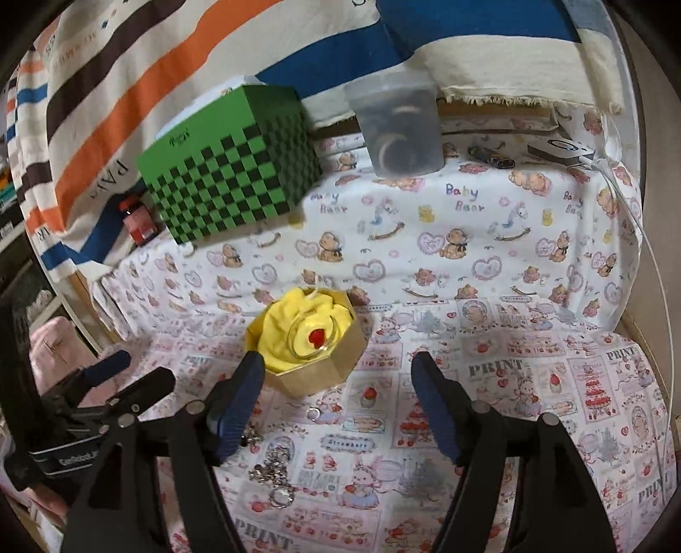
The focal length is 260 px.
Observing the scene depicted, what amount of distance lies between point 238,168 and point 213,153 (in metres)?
0.032

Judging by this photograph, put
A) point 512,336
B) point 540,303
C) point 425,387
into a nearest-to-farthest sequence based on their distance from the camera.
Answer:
point 425,387 → point 512,336 → point 540,303

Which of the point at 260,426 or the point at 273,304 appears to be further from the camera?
the point at 273,304

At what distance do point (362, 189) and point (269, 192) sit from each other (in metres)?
0.087

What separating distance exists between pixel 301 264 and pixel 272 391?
0.146 meters

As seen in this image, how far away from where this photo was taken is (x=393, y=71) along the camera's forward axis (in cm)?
22.0

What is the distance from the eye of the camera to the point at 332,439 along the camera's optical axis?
188mm

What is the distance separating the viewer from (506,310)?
24.2 centimetres

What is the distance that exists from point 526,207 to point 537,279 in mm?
98

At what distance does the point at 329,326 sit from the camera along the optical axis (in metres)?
0.271

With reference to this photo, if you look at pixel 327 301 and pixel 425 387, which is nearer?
pixel 425 387

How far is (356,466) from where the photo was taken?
163mm

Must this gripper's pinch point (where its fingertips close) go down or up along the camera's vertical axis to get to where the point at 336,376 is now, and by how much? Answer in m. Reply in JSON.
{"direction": "down", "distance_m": 0.045}

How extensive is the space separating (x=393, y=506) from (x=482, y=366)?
0.453 ft

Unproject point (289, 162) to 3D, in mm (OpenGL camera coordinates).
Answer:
(-50, 124, -236)

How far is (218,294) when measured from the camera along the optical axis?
1.185ft

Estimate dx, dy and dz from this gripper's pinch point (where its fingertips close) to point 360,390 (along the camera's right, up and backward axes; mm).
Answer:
(18, -57, -92)

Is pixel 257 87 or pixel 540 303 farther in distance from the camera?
pixel 540 303

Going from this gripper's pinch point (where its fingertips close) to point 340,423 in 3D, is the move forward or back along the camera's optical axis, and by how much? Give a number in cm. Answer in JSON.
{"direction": "forward", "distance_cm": 7.0}

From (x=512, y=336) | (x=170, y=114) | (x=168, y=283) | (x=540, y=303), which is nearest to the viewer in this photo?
(x=512, y=336)

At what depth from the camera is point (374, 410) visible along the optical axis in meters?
0.201

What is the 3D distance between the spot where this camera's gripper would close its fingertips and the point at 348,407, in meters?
0.106

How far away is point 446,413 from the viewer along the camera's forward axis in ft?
0.235

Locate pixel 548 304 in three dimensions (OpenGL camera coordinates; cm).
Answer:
(24.4, -2.0, -23.0)

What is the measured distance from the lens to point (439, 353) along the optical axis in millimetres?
229

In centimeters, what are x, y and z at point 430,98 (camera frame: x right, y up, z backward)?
(8.3, 17.1, -18.0)

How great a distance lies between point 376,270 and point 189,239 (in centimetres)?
22.9
